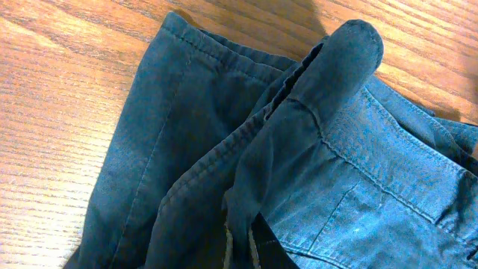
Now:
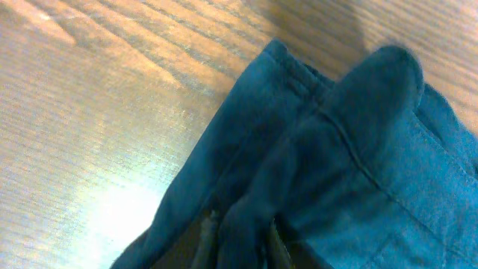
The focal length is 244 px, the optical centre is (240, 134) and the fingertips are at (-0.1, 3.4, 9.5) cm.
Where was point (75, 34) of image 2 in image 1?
out of view
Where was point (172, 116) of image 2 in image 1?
[63, 87]
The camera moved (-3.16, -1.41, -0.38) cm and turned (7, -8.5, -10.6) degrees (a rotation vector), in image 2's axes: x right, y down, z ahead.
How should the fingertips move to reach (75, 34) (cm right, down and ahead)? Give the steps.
Same point in image 1: out of view, so can't triangulate
Depth ≈ 15.7 cm
Right of the camera ≈ -10.8 cm
Down from the camera ≈ -6.5 cm
From the fingertips = (right, down, depth) - fingertips = (-10.8, -6.5, 15.7) - (-0.1, 3.4, 9.5) = (-10.7, -9.9, 6.2) cm
Between the fingers? no
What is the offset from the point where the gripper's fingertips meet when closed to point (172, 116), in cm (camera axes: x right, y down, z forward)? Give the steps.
Same point in image 1: (63, 87)
Lens distortion: small
Corrected for the turn = (63, 87) rotated by (-7, 8.5, 10.6) degrees = (124, 95)
Disparity in x = 124 - 172 = -48 px
Pixels from centre = 124 - 240 = -116 px
Depth = (focal length * move right - pixels from centre * move ahead) / disparity = (244 * (-3.16) - (-116) * (-0.38)) / (-48) = (-771.04 - 44.08) / (-48) = -815.12 / (-48) = 17.0 cm
Right of the camera = (x - centre x) * depth / focal length = (172 - 240) * 17.0 / 244 = -4.7 cm
Down from the camera = (y - centre y) * depth / focal length = (116 - 134) * 17.0 / 244 = -1.3 cm
From the fingertips = (right, down, depth) - fingertips = (-4.7, -1.3, 17.0) - (-0.1, 3.4, 9.5) = (-4.6, -4.7, 7.5) cm
Between the fingers? no
